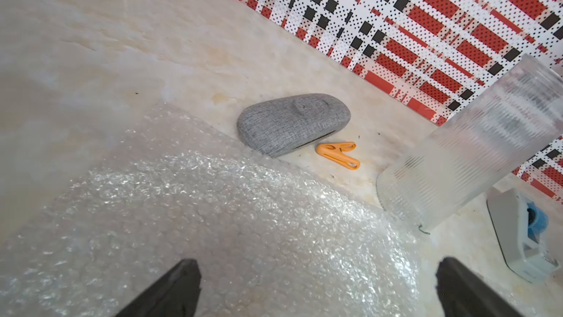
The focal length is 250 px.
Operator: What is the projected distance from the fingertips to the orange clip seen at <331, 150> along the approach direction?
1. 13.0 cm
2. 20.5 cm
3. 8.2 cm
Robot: 2.
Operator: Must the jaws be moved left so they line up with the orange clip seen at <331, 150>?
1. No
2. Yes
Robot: 1.
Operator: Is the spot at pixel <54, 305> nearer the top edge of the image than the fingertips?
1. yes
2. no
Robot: 2.
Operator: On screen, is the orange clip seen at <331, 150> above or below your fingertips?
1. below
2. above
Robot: 2.
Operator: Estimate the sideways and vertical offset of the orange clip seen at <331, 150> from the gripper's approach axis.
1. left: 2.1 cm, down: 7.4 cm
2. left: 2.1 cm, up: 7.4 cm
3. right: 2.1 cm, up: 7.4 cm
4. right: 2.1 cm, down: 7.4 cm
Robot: 4.
